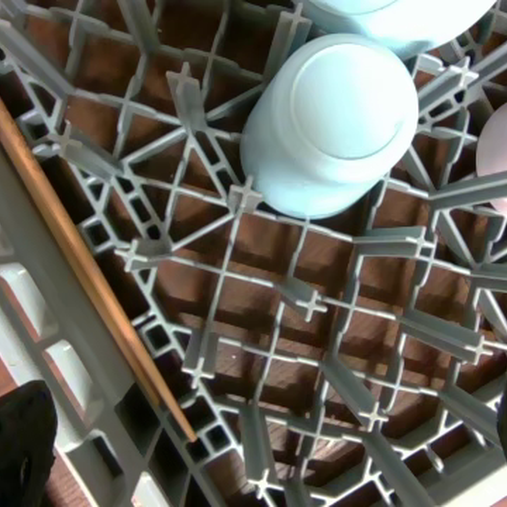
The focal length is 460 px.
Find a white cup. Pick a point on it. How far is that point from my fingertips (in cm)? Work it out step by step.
Where the fingertips would meet: pixel (265, 419), depth ≈ 9.5 cm
White cup: pixel (331, 126), depth ≈ 16.9 cm
Ahead = object depth − fingertip depth = 16.9 − 9.5 = 7.4 cm
Right of the fingertips ≈ 2.5 cm
Down from the fingertips ≈ -8.1 cm
Distance = √(ahead² + right² + down²) = √(7.4² + 2.5² + (-8.1)²) = 11.3 cm
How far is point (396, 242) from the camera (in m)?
0.206
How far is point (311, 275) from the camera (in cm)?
28.0
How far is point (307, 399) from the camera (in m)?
0.283
